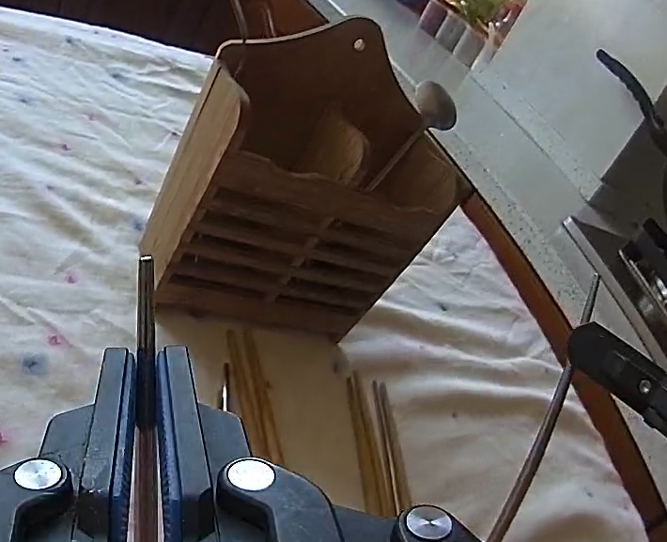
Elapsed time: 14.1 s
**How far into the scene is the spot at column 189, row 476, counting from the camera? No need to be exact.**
approx. 76 mm

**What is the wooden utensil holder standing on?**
It is standing on a table covered with a pale, spotted cloth.

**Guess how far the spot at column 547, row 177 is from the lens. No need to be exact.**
approx. 856 mm

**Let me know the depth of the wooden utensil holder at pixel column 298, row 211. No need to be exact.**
approx. 299 mm

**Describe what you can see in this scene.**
A wooden utensil holder with slatted openings stands on a table covered by a pale cloth with small coloured spots. A gripper in the foreground holds a thin stick upright between its jaws, and several more sticks lie in front of the holder. Behind the table is a kitchen counter with part of a stove at the right.

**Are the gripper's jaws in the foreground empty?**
No, they are holding a thin stick.

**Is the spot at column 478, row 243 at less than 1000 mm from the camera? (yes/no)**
yes

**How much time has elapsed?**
14.1 seconds have elapsed.

